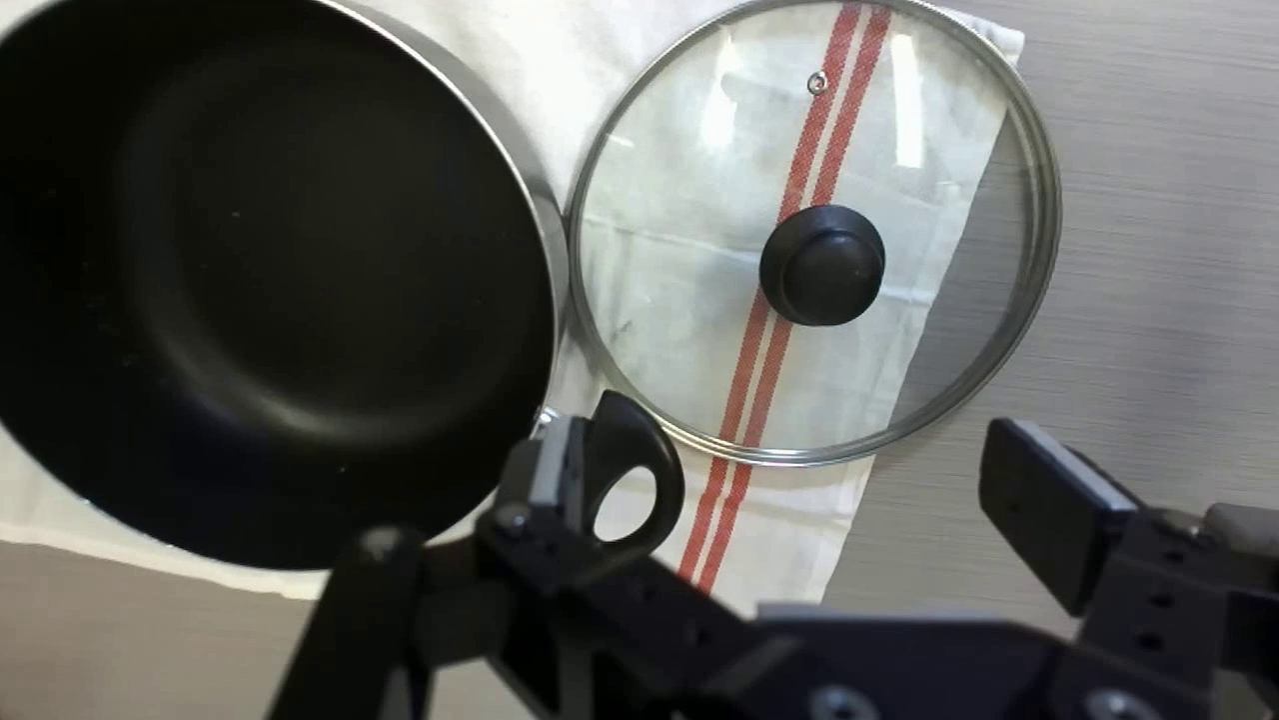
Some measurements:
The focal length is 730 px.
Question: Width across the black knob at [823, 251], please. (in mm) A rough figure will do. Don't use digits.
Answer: fifty-six millimetres

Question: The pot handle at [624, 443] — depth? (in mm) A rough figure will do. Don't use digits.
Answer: three hundred five millimetres

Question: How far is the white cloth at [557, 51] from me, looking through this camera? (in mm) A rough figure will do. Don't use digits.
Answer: three hundred forty-nine millimetres

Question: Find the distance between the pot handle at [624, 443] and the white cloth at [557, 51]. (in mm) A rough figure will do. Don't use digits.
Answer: one hundred ninety millimetres

